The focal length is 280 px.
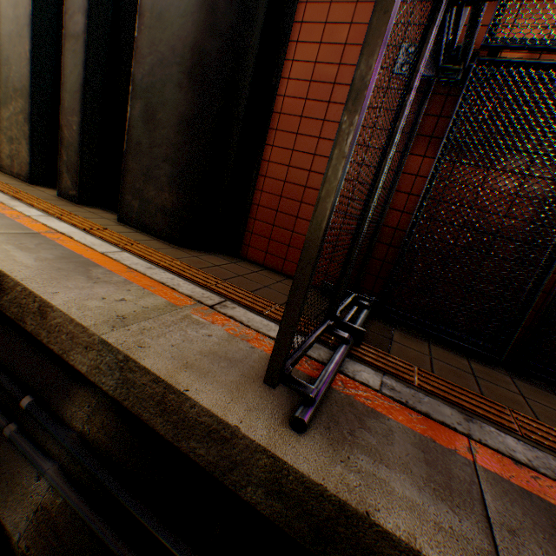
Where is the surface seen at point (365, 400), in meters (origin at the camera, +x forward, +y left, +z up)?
(1.65, -0.52, -0.73)

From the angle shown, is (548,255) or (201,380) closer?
(201,380)

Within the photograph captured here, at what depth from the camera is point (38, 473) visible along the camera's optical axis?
170 centimetres

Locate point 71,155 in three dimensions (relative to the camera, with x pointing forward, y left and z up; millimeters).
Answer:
(4355, 3233, 1912)

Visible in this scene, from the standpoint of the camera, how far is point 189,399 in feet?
4.38

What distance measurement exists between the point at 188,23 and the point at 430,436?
174 inches

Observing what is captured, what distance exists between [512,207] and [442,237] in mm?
612

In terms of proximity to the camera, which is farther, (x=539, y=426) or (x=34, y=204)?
(x=34, y=204)

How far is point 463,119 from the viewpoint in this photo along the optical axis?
8.68ft

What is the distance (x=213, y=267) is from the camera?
10.7ft

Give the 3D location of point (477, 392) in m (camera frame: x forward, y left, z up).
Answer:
(2.08, -1.49, -0.86)

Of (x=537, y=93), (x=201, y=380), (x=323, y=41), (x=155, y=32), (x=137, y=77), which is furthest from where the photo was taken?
(x=137, y=77)

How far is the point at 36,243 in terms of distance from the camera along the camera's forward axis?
2.58m

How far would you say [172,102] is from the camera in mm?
3371

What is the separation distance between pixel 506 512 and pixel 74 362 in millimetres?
2364

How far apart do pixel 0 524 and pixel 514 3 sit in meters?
5.40

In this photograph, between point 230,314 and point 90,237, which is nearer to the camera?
point 230,314

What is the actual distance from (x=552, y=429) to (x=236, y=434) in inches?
83.4

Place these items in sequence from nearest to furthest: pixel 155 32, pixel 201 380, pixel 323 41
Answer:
1. pixel 201 380
2. pixel 323 41
3. pixel 155 32

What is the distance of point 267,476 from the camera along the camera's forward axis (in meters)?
1.20

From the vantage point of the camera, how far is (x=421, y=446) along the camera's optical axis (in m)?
1.42

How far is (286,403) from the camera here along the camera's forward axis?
1.46 metres

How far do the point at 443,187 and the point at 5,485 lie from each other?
4157mm
